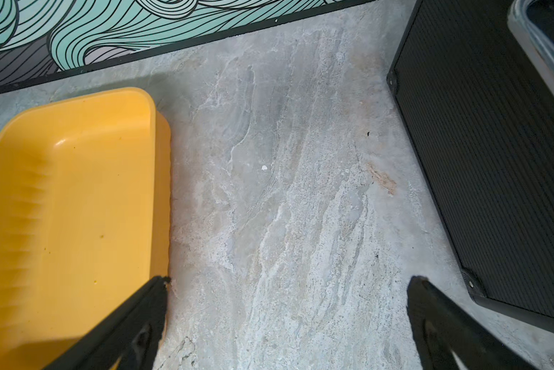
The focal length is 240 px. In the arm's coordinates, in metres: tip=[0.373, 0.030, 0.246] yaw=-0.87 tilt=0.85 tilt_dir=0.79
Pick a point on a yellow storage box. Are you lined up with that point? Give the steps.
Yellow storage box: pixel (68, 239)
Spot straight below the gripper: (303, 268)
Gap right in the picture ≈ -0.351 m
Gap up in the picture ≈ 0.033 m
Picture right, in the arm's axes = (cos(yaw), sin(yaw)) = (cos(-0.87), sin(-0.87)) = (0.645, -0.764)
Picture up, in the arm's axes = (-sin(yaw), cos(yaw)) = (0.764, 0.645)
Move = gap right × picture right + gap up × picture up = -0.351 × (0.645, -0.764) + 0.033 × (0.764, 0.645) = (-0.201, 0.289) m
Target = tip + move = (0.373, 0.030) + (-0.201, 0.289) = (0.172, 0.319) m
Distance to move = √((-0.201)² + 0.289²) = 0.352 m
Lined up (within 0.02 m)? 0.352 ≥ 0.02, so no
